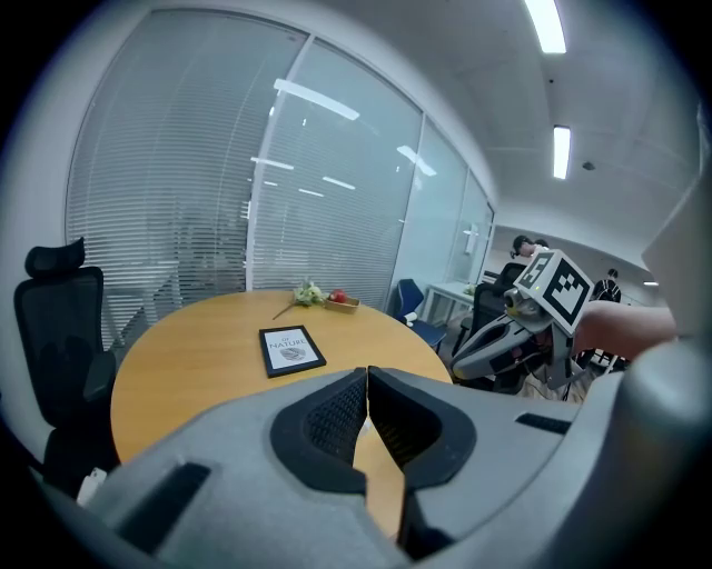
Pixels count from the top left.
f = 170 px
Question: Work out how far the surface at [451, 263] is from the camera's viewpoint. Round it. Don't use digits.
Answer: two hundred six centimetres

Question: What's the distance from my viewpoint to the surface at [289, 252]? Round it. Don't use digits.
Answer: eighty-seven centimetres

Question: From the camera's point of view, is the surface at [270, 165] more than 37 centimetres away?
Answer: yes

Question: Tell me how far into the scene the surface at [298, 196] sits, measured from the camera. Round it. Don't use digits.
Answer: eighty centimetres

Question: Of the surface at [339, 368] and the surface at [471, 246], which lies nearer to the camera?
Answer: the surface at [339, 368]

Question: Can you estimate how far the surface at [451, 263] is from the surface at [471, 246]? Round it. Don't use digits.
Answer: seventy-two centimetres

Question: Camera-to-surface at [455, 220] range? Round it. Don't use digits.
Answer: one hundred eighty-two centimetres

